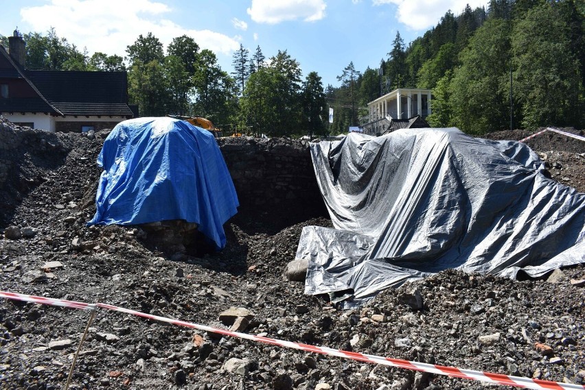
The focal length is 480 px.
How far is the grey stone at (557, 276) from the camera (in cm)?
527.0
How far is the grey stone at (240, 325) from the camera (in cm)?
467.6
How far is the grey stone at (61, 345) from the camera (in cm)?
394.3
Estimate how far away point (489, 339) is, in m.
4.023
